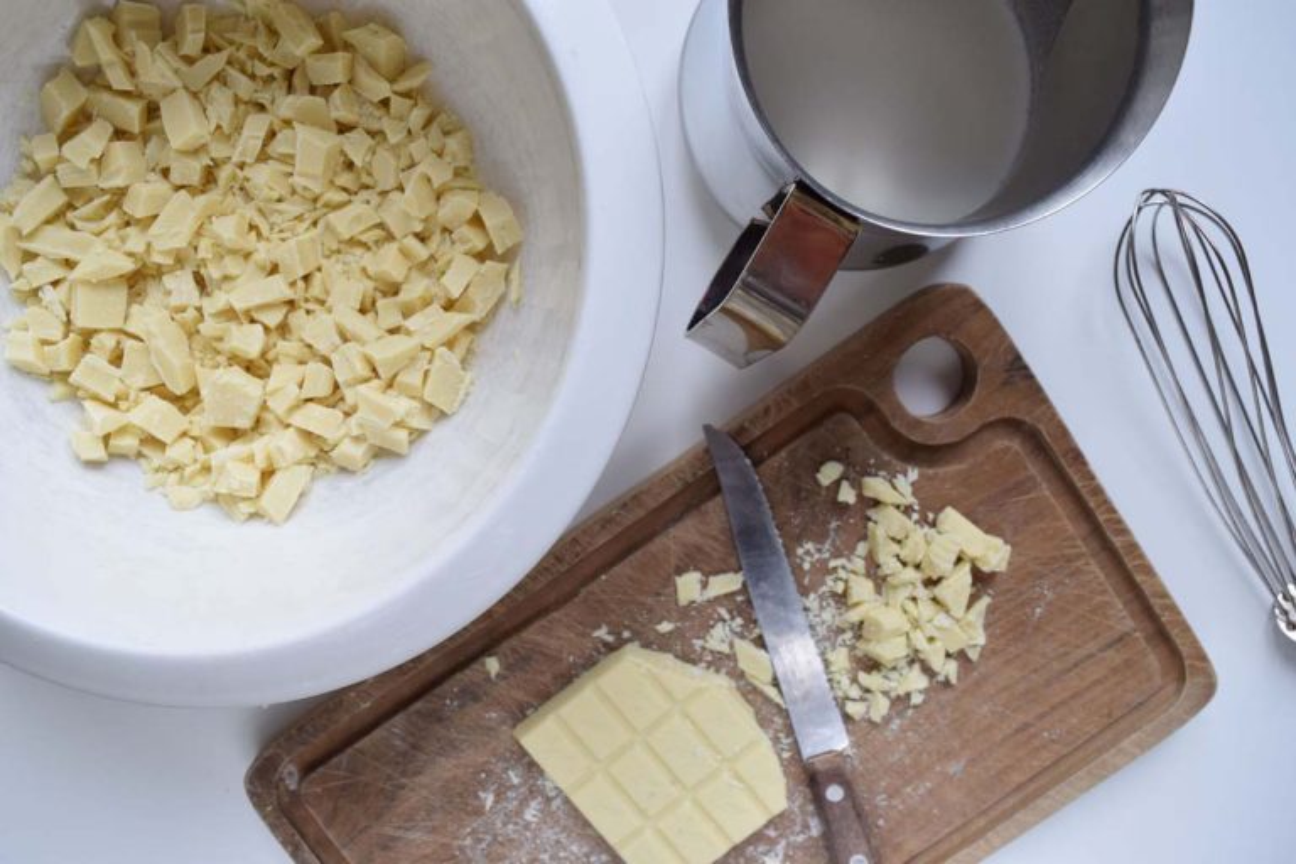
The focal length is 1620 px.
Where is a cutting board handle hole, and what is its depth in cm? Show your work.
Pixel: (932, 377)
Edge pixels: (908, 410), (954, 346)
Size in pixels = √((954 − 908)² + (410 − 346)²) = 79 px
True size ≈ 3.0 cm
Distance from the camera = focal length × true size / size in pixels = 1620 × 3.0 / 79 = 61.5 cm
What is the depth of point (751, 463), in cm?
59.7
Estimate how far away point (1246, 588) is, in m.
0.621
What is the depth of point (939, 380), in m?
0.610
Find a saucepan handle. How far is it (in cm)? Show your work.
Pixel: (773, 277)
Edge pixels: (716, 353), (829, 205)
Size in pixels = √((829 − 716)² + (353 − 205)²) = 186 px
True size ≈ 5.7 cm
Distance from the camera = focal length × true size / size in pixels = 1620 × 5.7 / 186 = 49.6 cm
